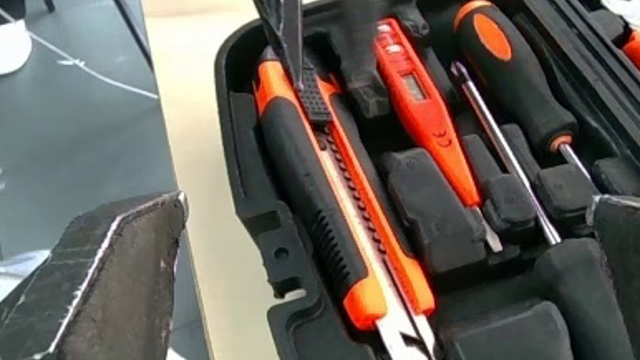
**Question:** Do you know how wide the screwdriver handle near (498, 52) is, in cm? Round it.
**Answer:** 2 cm

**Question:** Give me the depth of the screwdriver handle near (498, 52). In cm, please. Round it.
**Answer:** 27 cm

